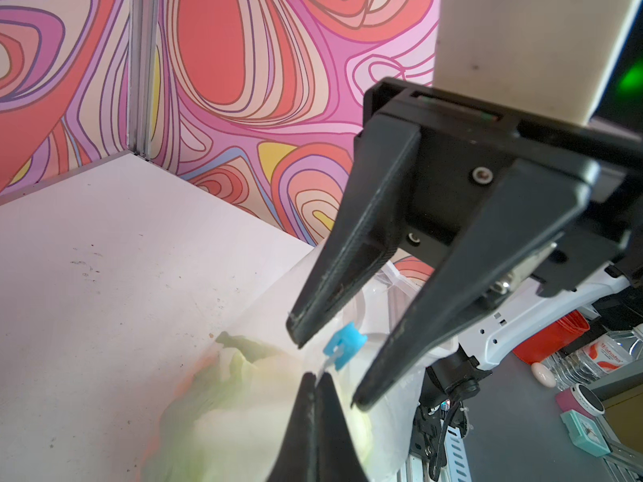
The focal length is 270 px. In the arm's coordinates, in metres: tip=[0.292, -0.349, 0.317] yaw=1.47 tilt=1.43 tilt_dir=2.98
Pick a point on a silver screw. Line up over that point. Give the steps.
Silver screw: at (482, 174)
Spot straight below the gripper: below the picture
Gap right in the picture ~ 0.031 m
Gap up in the picture ~ 0.039 m
Picture right, in the arm's axes = (cos(yaw), sin(yaw)) = (cos(1.47), sin(1.47)) = (0.101, 0.995)
Picture up, in the arm's axes = (-sin(yaw), cos(yaw)) = (-0.995, 0.101)
Move = gap right * picture right + gap up * picture up = 0.031 * (0.101, 0.995) + 0.039 * (-0.995, 0.101) = (-0.036, 0.035) m
New position = tip + move = (0.292, -0.349) + (-0.036, 0.035) = (0.256, -0.314) m
Distance to move = sqrt((-0.036)**2 + 0.035**2) = 0.050 m
Lined up already (within 0.02 m)? 0.050 >= 0.02, so no
